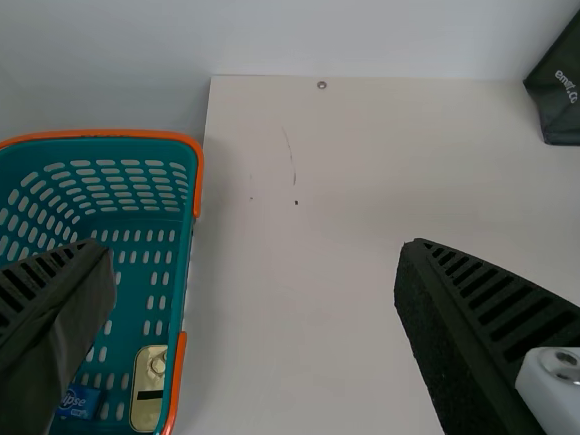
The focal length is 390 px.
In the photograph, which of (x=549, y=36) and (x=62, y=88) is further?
(x=62, y=88)

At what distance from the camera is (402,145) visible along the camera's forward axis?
1.815 ft

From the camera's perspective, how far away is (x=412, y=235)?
0.49 metres

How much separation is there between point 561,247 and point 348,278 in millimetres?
274

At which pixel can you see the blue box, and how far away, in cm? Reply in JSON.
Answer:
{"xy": [80, 402], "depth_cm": 47.3}

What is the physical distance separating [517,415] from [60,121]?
0.79 metres

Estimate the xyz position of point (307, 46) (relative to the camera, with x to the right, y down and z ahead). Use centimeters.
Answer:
(2.5, -24.6, 55.9)

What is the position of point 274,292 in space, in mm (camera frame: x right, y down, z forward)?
(-18, 87, 453)

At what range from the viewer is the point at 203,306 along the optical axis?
44.3 centimetres

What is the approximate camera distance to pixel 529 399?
6.3cm

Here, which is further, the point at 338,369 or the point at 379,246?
the point at 379,246

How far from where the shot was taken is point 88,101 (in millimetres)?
644

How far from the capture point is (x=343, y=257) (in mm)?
475

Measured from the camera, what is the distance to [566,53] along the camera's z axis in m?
0.54

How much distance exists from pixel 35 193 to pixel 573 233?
0.70 m

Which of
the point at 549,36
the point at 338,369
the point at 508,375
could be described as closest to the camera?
the point at 508,375

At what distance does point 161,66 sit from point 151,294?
339mm

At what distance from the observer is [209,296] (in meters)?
0.45
